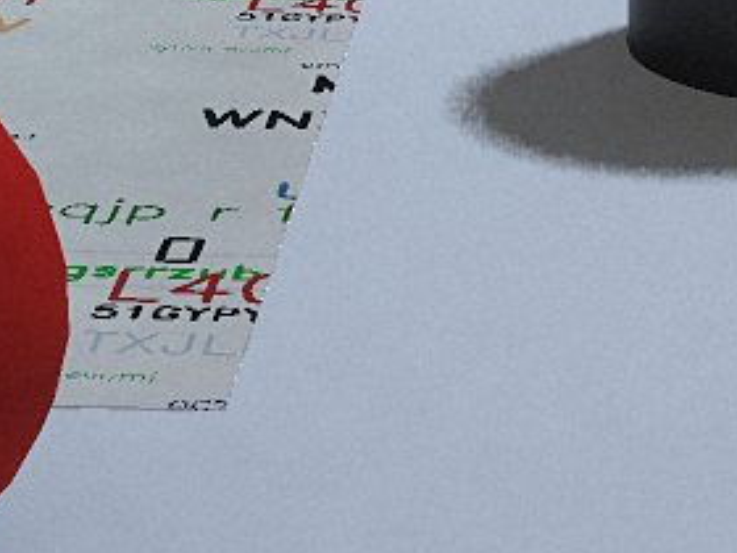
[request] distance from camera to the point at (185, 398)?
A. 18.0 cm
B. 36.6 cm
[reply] B
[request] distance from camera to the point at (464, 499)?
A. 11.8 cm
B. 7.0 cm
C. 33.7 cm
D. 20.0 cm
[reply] C
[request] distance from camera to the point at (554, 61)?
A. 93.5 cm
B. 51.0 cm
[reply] B
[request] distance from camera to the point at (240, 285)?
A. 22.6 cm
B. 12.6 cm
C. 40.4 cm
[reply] C
